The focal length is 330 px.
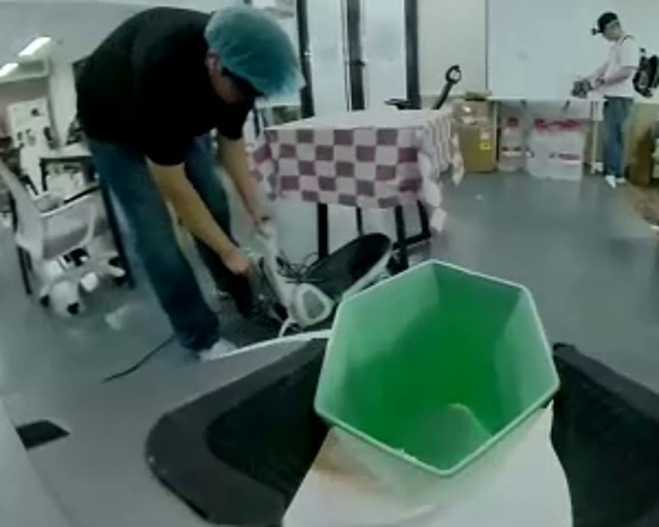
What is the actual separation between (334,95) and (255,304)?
3.432m

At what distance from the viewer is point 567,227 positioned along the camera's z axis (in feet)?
5.625

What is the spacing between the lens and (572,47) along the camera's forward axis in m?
2.229

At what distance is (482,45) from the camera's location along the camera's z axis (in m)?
2.833

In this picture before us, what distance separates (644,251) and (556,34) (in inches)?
99.70

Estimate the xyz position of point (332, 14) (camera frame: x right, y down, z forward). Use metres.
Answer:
(-0.149, -3.037, 3.472)

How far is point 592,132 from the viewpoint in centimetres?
227.6

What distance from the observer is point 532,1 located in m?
2.196

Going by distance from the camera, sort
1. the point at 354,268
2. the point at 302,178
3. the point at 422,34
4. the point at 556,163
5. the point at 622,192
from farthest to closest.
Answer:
the point at 422,34 > the point at 556,163 > the point at 622,192 > the point at 354,268 > the point at 302,178

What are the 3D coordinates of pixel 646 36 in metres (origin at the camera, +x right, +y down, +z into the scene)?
(3.061, -2.191, 1.759)

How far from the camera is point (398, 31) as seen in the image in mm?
3220

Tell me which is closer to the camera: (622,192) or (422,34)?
(622,192)

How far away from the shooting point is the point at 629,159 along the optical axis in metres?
2.405

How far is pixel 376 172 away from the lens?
48.14 inches

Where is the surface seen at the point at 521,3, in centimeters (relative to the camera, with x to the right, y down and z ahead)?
(179.5, -260.4, 226.4)

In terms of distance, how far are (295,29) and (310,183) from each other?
11.565 ft

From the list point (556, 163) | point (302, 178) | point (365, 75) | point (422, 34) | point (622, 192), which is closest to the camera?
point (302, 178)

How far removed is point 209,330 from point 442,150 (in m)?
1.267

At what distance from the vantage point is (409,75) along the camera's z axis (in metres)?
3.410

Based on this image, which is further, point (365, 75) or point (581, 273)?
point (365, 75)

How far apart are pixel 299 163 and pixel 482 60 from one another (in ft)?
9.664

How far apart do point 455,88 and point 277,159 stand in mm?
2874

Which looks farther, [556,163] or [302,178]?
[556,163]
